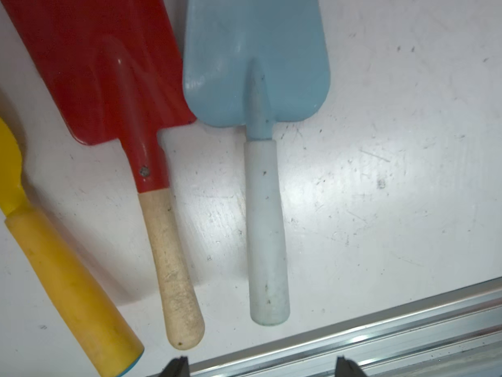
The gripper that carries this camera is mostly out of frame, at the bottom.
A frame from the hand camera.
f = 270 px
Report the red shovel at 94,29's offset above or below the gripper's aim line in the end effector's frame. [cm]
=> About 10.4 centimeters up.
How far is the light blue shovel at 254,55 from where the fingertips are (cm)?
=> Approximately 13.3 centimeters.
Operator check: the red shovel at 94,29 left or right of TCP?
=> I'd say left.
Does the TCP fall short of the red shovel at 94,29 after 10 centimeters along its heading? Return a boolean.
=> False
